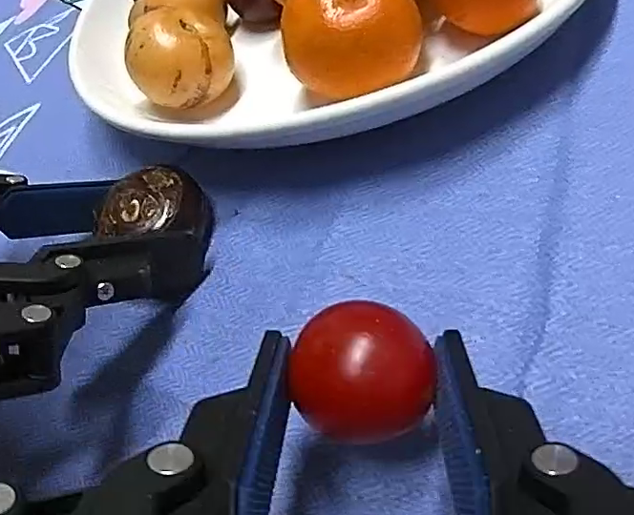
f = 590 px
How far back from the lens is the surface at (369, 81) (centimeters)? Close to 18.2 centimeters.
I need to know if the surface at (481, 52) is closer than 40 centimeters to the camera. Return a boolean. true
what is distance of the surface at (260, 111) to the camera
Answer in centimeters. About 21.7 centimeters from the camera.
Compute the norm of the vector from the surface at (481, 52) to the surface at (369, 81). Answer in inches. About 1.6 inches, straight-line.
